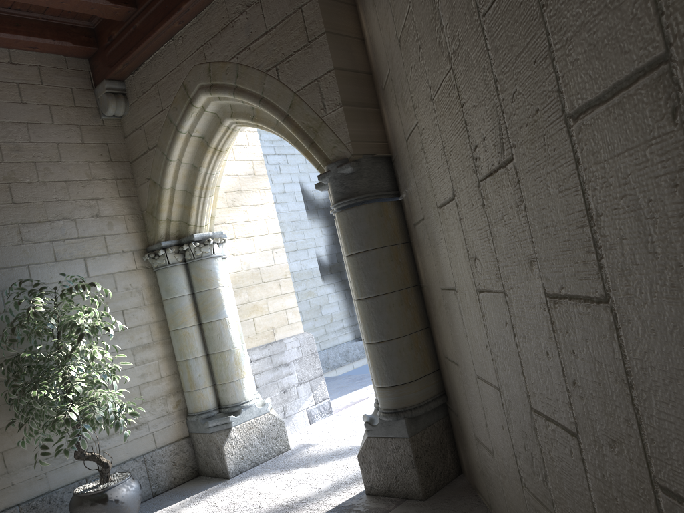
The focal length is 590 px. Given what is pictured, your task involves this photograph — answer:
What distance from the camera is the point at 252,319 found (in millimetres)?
4978

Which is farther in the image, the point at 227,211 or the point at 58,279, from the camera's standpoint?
the point at 227,211

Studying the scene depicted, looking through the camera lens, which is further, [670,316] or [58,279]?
[58,279]

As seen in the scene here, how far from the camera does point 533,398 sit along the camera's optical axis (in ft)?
5.48

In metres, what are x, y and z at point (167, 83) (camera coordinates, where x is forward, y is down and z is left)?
(3.93, -1.33, 1.16)

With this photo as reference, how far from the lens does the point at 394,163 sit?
3.10 metres

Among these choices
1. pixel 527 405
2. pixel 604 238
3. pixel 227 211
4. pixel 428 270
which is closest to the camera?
pixel 604 238

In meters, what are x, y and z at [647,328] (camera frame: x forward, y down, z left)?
(0.98, 0.07, -0.51)

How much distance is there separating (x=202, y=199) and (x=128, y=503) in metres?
2.05

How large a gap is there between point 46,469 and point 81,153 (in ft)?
6.97

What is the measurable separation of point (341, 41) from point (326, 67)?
0.57 ft

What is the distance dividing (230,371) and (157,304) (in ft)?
2.43

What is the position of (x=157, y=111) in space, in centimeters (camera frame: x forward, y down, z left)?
(406, -118, 127)

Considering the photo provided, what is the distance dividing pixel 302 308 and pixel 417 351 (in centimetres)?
504

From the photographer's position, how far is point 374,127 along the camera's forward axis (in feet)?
10.2

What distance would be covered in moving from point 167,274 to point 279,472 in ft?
5.27

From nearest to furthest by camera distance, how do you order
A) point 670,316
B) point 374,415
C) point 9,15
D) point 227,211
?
point 670,316
point 374,415
point 9,15
point 227,211

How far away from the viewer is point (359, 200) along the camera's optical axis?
2.98m

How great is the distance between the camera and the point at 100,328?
3.37m

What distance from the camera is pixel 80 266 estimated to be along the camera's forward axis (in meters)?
4.02

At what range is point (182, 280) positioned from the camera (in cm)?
431

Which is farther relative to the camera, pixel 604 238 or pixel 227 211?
pixel 227 211

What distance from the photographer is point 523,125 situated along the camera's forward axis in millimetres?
1296
